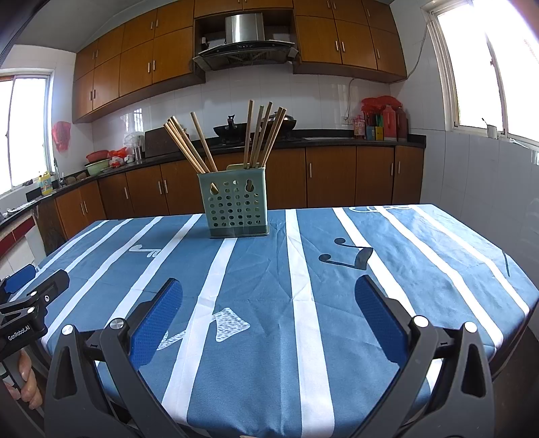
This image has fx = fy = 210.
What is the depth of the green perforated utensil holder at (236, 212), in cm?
43.7
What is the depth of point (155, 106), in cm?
181.2
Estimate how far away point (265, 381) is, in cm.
15.9
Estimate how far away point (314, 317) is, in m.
0.234
